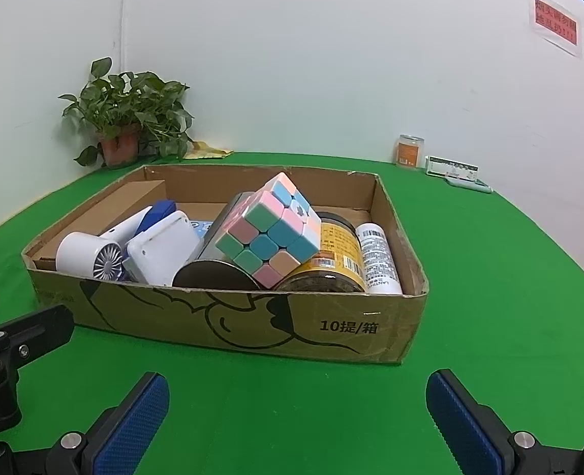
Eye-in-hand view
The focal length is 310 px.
How far back from the lens is the point at x=495, y=212 in metres? Format: JSON
=> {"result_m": 0.686}
distance camera the point at x=392, y=347
Answer in metres. Format: JSON
=> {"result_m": 0.255}
Is the point at x=326, y=160 out past 0.5 m from the camera? Format: JSON
=> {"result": true}
Which is the more distant of the point at x=243, y=52 and the point at x=53, y=284? Format: JSON
=> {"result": "point at x=243, y=52"}
What's the camera depth reading for the point at x=290, y=401 in metres? Format: JSON
=> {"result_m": 0.232}
I'd like the distance from the camera to the point at x=422, y=443. Answer in metres. Format: JSON
=> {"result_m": 0.191}
I need the actual distance from the point at x=495, y=212 to the point at x=422, y=443, not the on-screen one. Answer in metres. Format: JSON
=> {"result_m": 0.692}
